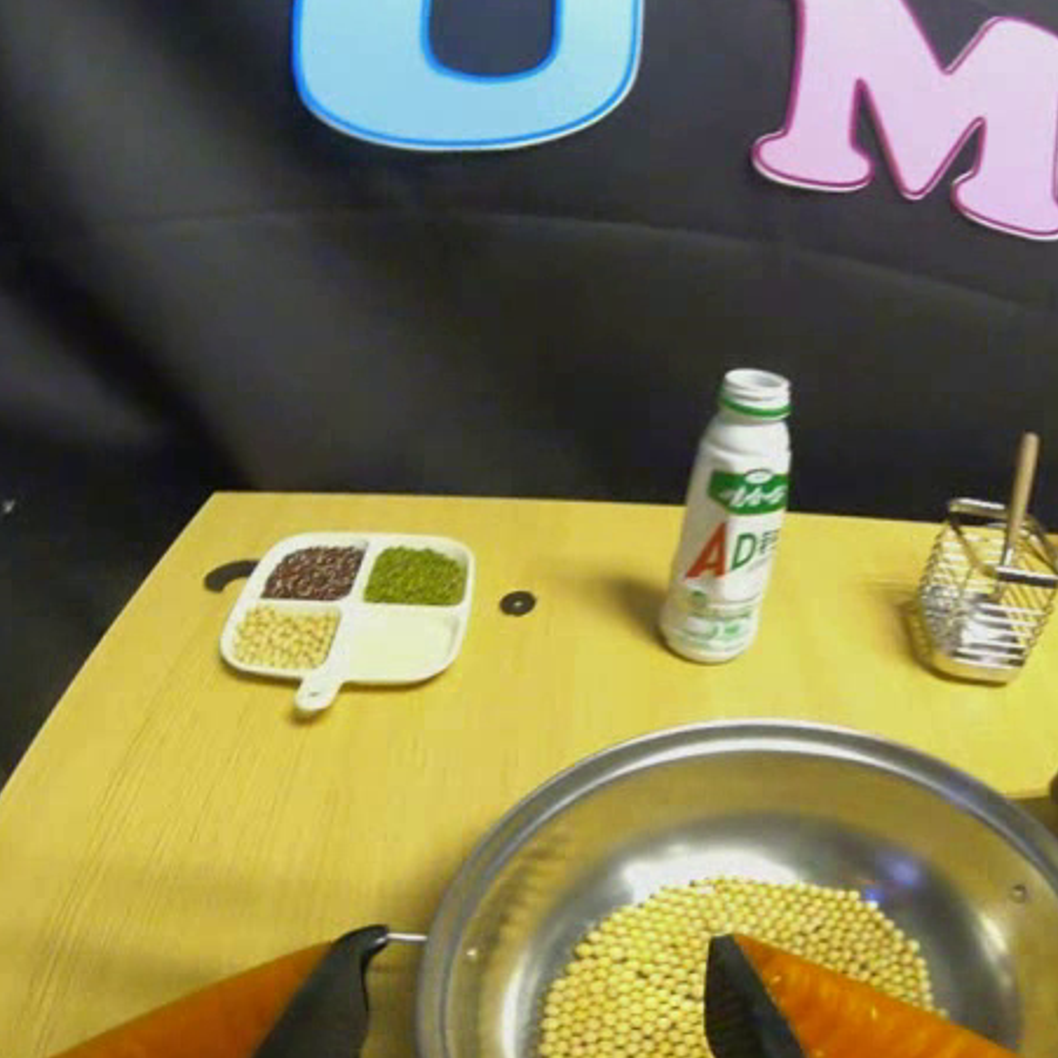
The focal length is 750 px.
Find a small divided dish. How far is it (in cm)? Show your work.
Pixel: (322, 636)
Edge pixels: (226, 622), (465, 622)
Apparent size = 465 - 226 = 239 px
Physical size ≈ 16.1 cm
Distance from the camera = focal length × physical size / apparent size = 750 × 16.1 / 239 = 50.5 cm
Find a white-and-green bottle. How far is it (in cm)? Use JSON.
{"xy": [740, 460], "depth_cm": 40.2}
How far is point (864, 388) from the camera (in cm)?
66.0
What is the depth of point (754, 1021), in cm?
10.5
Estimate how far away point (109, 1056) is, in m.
0.082
